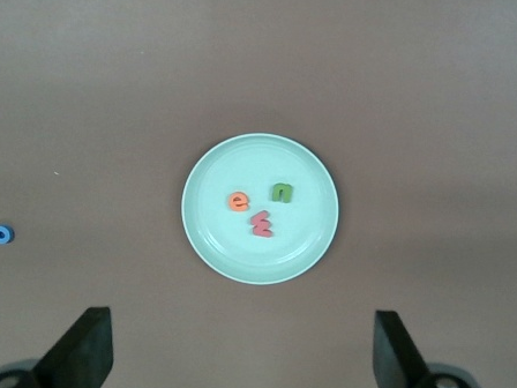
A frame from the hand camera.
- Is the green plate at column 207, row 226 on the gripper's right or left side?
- Should be left.
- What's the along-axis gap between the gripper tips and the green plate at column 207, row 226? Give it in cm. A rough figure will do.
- Close to 42 cm.
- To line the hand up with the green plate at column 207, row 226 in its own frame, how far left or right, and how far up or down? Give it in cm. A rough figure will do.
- You'd move 8 cm left and 8 cm down.
